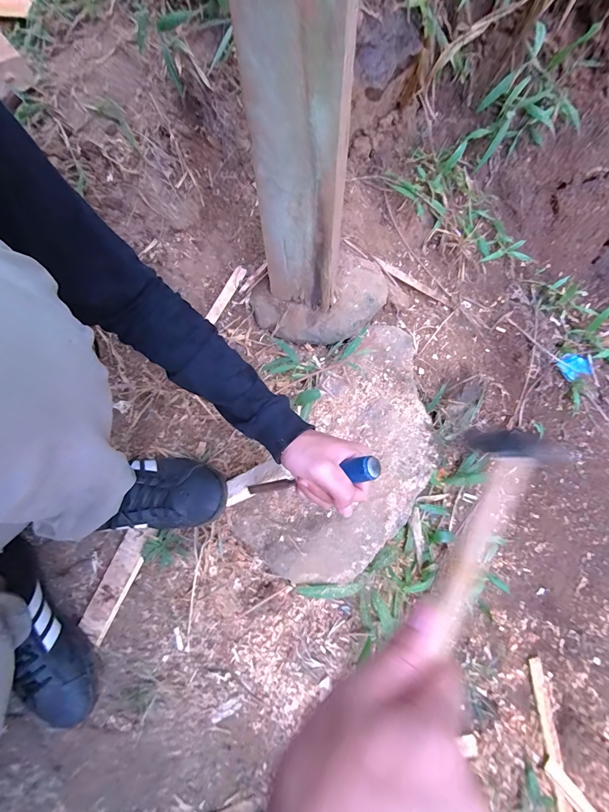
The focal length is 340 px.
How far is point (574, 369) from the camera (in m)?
0.797
